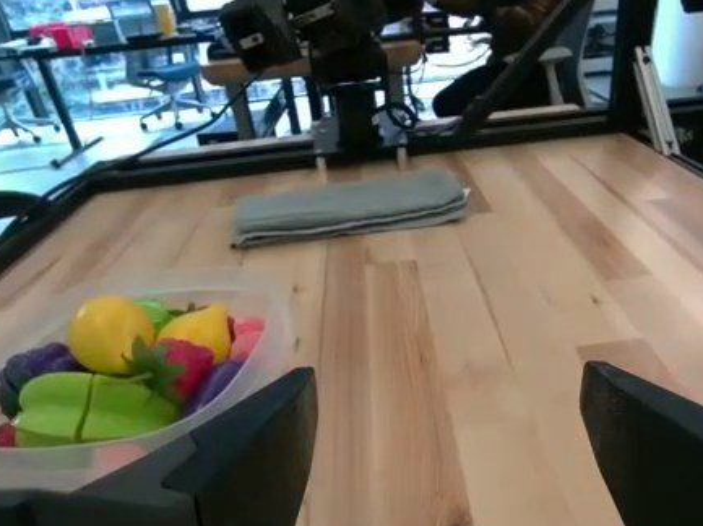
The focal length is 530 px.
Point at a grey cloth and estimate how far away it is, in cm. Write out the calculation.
Location: (419, 200)
Opposite edges: (236, 226), (466, 191)
Size in pixels = sqrt((466 - 236)^2 + (226 - 191)^2) = 233 px
Physical size ≈ 23.3 cm
Depth = focal length * physical size / size in pixels = 530 * 23.3 / 233 = 53.0 cm
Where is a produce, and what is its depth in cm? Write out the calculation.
Location: (109, 323)
Opposite edges: (82, 365), (134, 302)
Size in pixels = sqrt((134 - 82)^2 + (365 - 302)^2) = 82 px
Physical size ≈ 4.2 cm
Depth = focal length * physical size / size in pixels = 530 * 4.2 / 82 = 27.1 cm
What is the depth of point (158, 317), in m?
0.333
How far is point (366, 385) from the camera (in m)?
0.325
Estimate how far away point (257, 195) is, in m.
0.583
